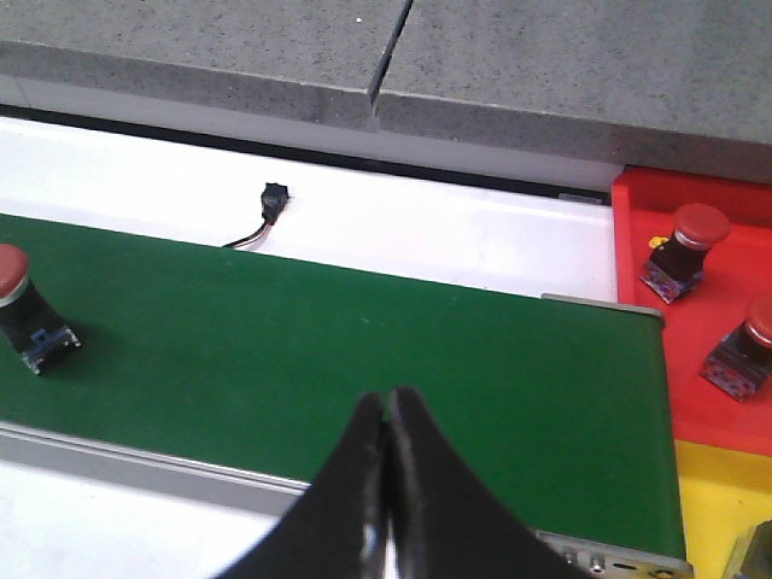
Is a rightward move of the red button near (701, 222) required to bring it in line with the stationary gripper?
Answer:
no
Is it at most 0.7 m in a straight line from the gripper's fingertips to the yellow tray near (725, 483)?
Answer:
yes
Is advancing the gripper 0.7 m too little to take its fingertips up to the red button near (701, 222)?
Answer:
no
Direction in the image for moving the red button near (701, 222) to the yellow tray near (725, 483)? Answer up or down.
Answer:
down
